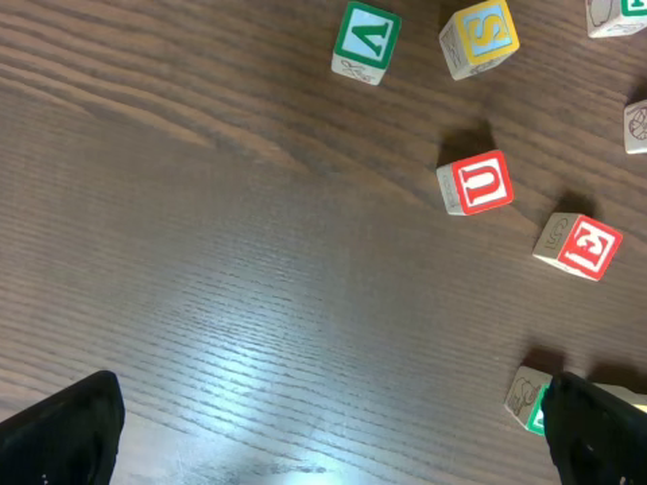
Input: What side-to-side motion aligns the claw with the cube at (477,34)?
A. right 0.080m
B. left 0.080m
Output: A.
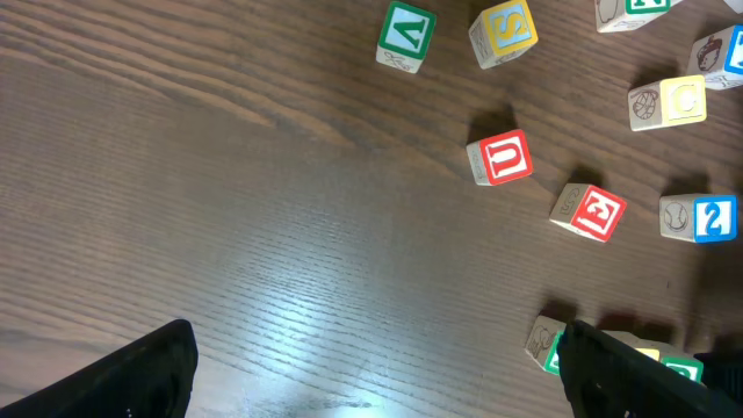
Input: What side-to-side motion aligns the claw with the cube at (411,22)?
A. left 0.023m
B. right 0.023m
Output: B.
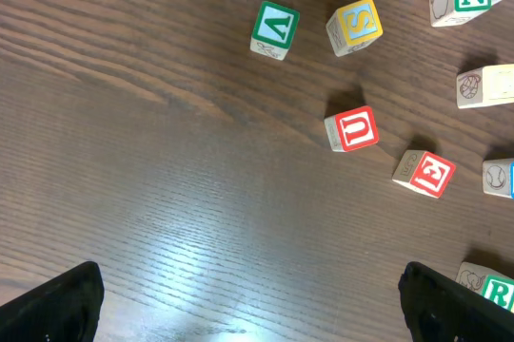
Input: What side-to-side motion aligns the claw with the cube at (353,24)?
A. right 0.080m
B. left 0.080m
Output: A.
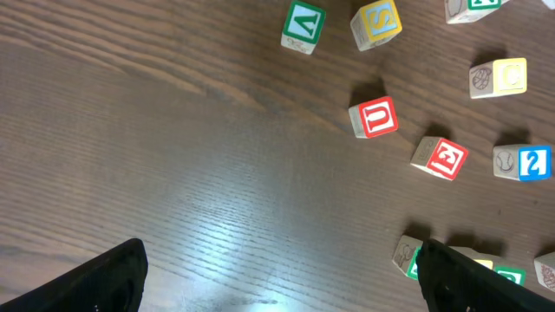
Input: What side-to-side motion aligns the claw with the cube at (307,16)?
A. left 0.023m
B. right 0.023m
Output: B.
